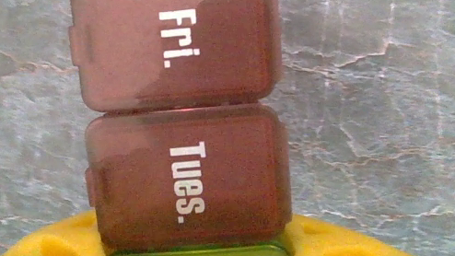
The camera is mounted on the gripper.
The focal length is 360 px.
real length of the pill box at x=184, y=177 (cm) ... 4.0
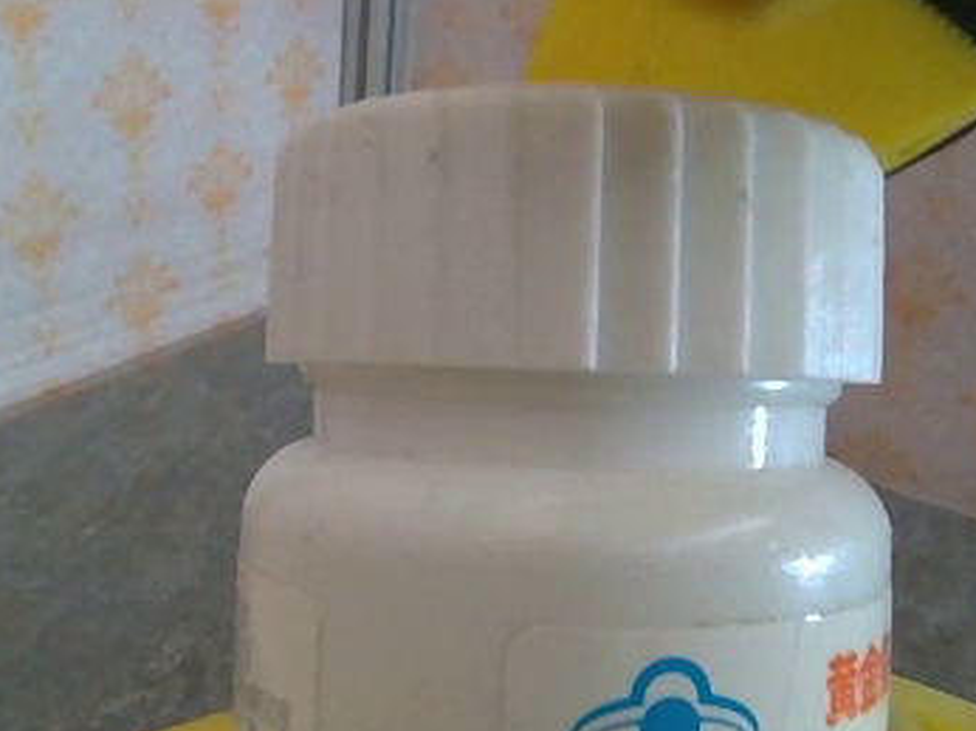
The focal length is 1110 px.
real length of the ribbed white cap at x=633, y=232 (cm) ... 3.7
